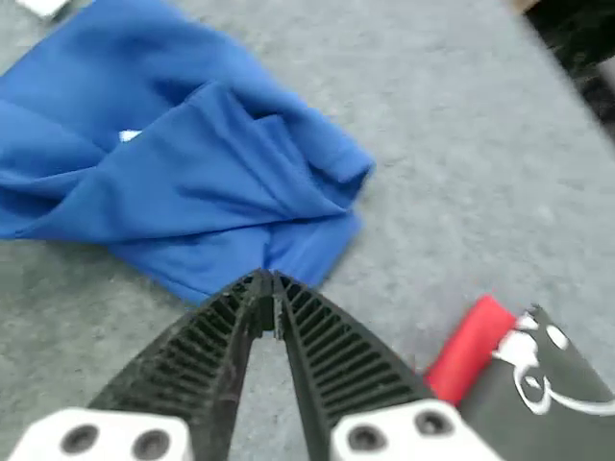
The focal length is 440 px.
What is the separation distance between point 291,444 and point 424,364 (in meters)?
0.10

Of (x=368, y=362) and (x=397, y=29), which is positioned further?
(x=397, y=29)

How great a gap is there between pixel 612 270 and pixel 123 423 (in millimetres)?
391

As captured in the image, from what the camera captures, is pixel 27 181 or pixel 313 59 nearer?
pixel 27 181

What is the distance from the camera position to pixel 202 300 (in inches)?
8.92

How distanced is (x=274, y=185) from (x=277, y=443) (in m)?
0.14

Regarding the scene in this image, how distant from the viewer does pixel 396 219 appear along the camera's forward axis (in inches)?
11.42

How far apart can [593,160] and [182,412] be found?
401 mm

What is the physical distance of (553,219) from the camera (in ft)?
1.11

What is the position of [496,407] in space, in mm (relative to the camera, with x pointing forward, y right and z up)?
(238, 105, -99)

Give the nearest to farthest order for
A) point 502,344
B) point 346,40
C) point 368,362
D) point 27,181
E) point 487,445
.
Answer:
point 368,362
point 27,181
point 487,445
point 502,344
point 346,40

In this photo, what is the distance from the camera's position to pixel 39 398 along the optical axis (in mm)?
205

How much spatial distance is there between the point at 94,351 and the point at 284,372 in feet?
0.33

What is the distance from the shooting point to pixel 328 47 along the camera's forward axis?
301 millimetres

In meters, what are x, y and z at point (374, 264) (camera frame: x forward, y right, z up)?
(0.278, 0.046, -0.026)

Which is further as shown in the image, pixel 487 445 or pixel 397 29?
pixel 397 29

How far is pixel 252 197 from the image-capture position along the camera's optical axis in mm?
238

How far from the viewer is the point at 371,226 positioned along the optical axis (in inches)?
11.14

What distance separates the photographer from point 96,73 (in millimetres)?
220

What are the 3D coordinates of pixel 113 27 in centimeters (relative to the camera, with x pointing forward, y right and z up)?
(21.5, -9.2, 9.7)

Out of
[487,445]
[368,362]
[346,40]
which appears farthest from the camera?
[346,40]

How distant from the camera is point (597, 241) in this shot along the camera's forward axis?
35.0 cm

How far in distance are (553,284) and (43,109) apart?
0.34m
